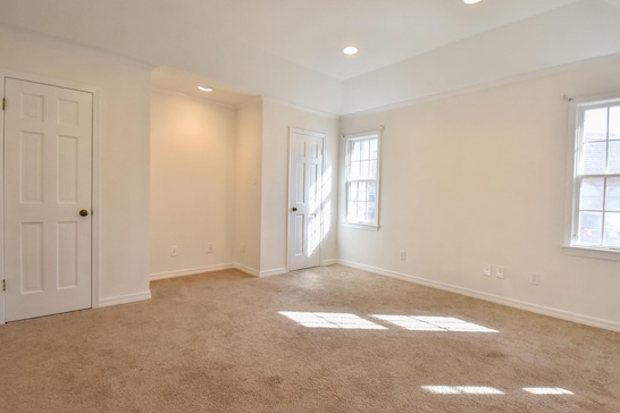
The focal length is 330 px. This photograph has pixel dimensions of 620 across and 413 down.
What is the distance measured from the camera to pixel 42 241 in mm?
3077

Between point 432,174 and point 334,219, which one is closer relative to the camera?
point 432,174

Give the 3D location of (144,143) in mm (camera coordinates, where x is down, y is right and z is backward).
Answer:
(-667, -1745, -3580)

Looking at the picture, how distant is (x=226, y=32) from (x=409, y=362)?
11.6ft

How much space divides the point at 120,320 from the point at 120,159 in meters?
1.58

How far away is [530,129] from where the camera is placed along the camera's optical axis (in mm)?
3410

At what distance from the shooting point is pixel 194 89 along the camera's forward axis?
439cm

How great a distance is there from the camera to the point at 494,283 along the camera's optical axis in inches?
145

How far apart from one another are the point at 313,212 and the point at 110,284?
2844 mm

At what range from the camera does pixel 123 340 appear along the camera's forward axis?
2620 mm

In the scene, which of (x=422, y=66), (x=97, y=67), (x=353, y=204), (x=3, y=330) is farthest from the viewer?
(x=353, y=204)

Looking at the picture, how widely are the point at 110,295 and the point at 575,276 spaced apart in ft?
15.1

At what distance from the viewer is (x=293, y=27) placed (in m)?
3.36

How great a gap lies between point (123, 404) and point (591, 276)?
389 cm

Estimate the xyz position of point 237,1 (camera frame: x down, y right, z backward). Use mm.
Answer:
(-1794, -625, -2943)

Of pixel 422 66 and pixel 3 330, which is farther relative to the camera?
pixel 422 66

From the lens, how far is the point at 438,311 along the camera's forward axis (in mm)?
3390

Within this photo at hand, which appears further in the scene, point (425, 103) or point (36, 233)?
point (425, 103)

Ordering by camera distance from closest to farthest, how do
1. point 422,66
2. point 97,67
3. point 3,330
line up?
point 3,330 → point 97,67 → point 422,66

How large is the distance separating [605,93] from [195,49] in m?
4.01

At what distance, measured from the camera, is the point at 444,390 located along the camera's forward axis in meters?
1.97

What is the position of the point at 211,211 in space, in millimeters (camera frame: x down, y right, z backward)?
(78, -1450, -4972)

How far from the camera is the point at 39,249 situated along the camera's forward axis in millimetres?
3066
